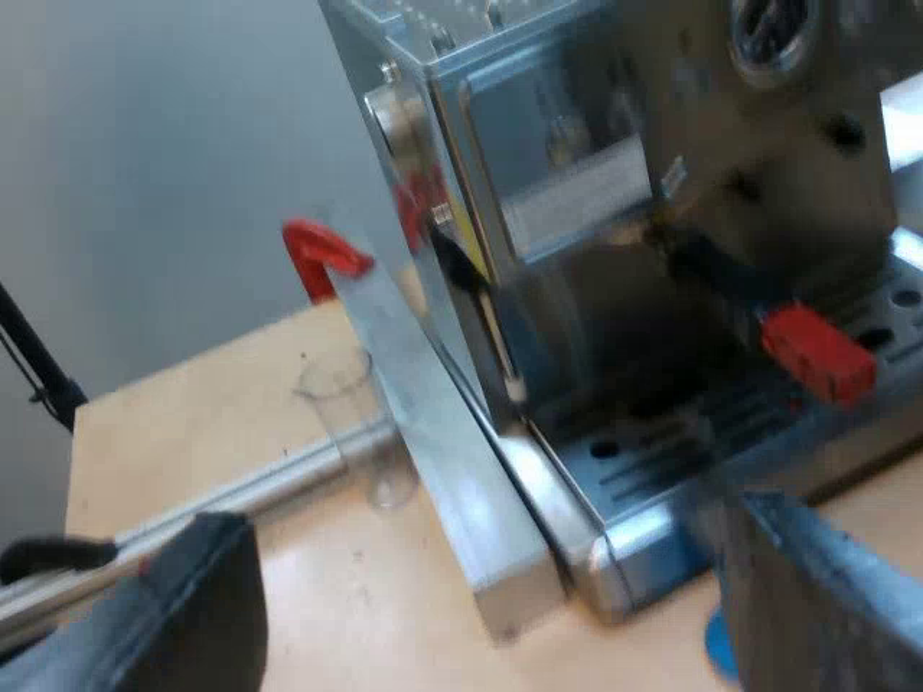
Report the longest visible dimension of the red-tipped handle at (805, 345). (Unit: millimetres) Leave out the unit.
52
From the camera, how far is the espresso machine in millimetres? Leave out the unit.
443
How far away does the red-tipped handle at (805, 345) sit from the point where this was shot in millimetres? Leave out the unit.
355
the red-tipped handle at (805, 345) how wide
(Unit: millimetres) Leave out the unit.
26
